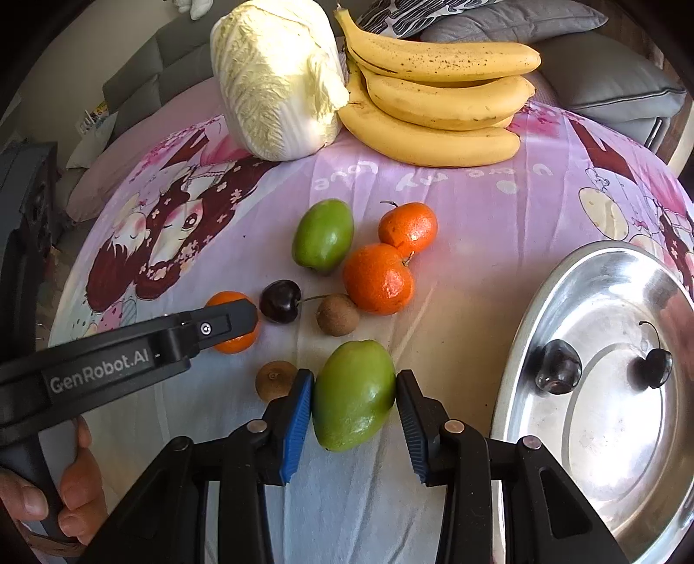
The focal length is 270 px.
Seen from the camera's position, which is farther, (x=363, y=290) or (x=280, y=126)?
(x=280, y=126)

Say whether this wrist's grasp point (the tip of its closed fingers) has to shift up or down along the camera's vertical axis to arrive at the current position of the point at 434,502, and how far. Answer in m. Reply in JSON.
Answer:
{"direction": "down", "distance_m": 0.065}

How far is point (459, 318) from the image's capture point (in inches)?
5.64

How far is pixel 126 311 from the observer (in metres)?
0.209

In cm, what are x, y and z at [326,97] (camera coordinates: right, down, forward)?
(-1.7, -14.0, 13.8)

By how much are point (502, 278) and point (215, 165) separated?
326 millimetres

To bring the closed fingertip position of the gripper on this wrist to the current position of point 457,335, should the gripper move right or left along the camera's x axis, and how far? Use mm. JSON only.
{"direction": "right", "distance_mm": 58}

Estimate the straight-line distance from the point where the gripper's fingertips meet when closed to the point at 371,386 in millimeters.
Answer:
23

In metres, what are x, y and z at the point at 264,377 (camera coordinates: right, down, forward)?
(-0.047, 0.038, 0.133)

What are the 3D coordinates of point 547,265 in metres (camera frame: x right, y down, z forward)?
(0.128, -0.027, 0.140)

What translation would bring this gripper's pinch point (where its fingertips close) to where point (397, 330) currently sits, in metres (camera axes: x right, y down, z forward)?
(0.024, -0.023, 0.020)

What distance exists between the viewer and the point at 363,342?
12.2 centimetres

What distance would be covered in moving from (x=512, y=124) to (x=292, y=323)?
30.5 centimetres

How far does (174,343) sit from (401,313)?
119 millimetres

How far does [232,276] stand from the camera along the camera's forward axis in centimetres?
18.8

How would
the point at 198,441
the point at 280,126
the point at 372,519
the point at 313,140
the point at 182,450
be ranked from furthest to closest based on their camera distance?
the point at 313,140
the point at 280,126
the point at 198,441
the point at 372,519
the point at 182,450

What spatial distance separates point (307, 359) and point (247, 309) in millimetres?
46

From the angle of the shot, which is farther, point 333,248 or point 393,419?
point 333,248

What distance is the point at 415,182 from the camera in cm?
19.0

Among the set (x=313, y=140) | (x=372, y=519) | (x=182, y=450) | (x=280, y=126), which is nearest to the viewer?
(x=182, y=450)

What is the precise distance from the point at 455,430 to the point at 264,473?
6.1cm

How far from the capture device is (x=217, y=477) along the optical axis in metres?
0.063

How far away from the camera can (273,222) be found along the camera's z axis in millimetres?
198

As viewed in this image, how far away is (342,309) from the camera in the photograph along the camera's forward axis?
0.470 feet

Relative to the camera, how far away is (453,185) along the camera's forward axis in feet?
0.595

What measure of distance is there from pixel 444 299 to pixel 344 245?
2.69 inches

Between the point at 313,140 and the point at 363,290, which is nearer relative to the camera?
the point at 363,290
